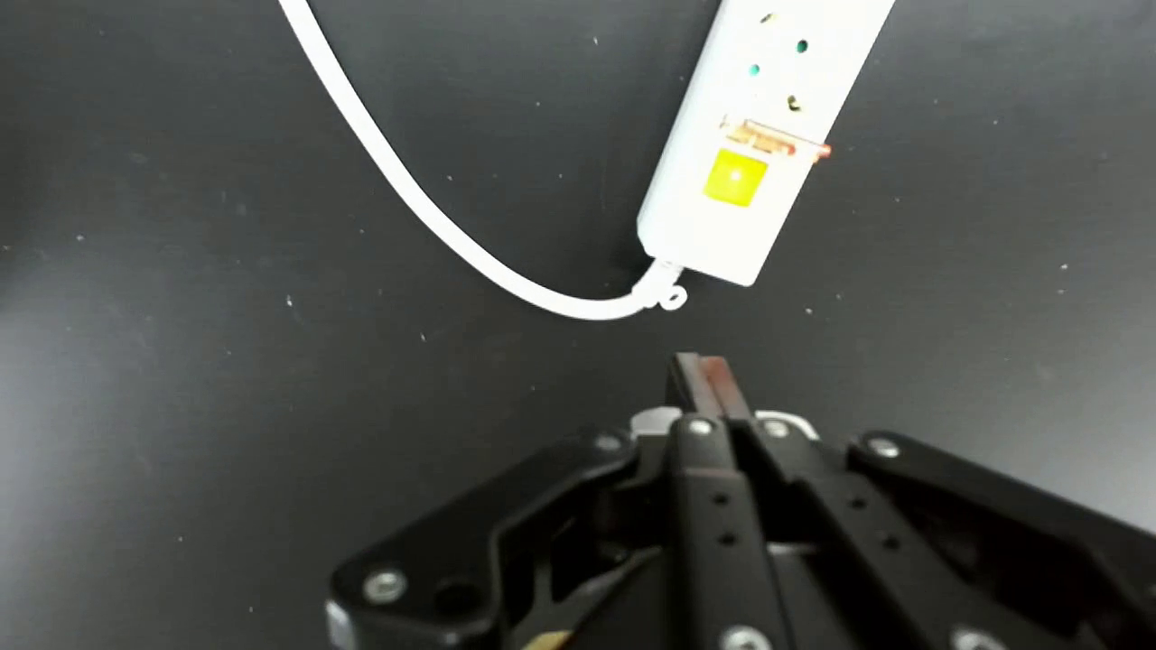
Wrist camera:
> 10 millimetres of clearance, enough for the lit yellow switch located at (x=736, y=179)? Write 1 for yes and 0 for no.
0
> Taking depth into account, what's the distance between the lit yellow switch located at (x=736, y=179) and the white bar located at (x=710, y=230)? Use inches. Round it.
They're about 1 inch apart.
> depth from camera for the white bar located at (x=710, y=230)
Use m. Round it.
0.27 metres, roughly.
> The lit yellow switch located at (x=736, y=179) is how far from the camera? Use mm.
Depth: 261 millimetres.
